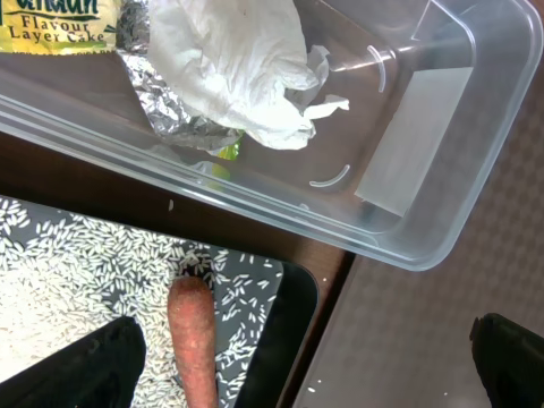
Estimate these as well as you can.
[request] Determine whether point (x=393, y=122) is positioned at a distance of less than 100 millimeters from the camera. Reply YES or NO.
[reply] NO
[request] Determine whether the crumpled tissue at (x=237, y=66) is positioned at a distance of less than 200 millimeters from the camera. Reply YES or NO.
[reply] YES
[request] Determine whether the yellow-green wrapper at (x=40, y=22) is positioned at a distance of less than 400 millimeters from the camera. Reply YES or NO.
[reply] YES
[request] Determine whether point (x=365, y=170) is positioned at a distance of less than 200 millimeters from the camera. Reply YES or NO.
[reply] NO
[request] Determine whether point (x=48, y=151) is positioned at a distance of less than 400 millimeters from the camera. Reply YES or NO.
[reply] YES
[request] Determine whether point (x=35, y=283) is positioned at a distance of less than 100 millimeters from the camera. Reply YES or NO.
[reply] NO
